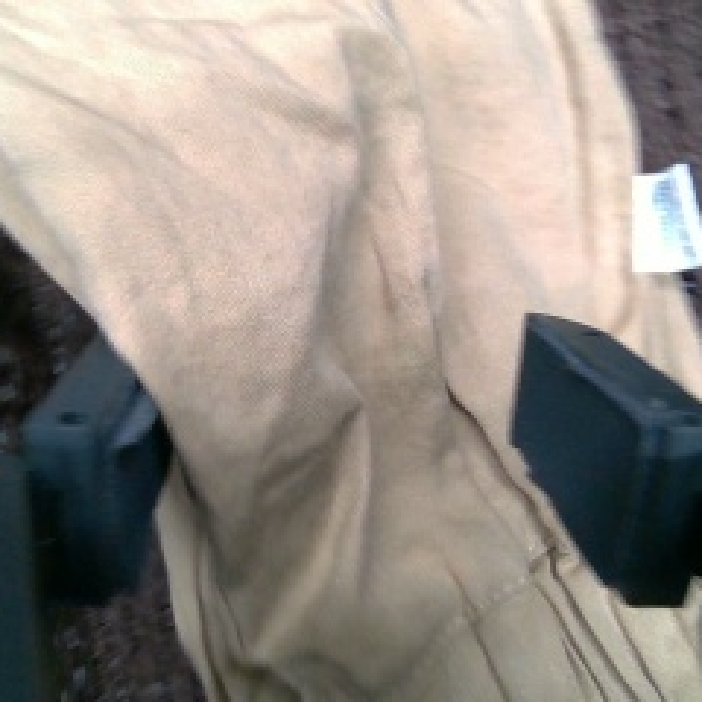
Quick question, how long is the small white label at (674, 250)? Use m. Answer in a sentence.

The real-world length of the small white label at (674, 250) comes to approximately 0.030 m.

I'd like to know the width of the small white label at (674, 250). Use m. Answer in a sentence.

The small white label at (674, 250) is approximately 0.018 m in width.

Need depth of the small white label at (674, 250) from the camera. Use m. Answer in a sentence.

The camera sees the small white label at (674, 250) at a depth of 0.179 m.

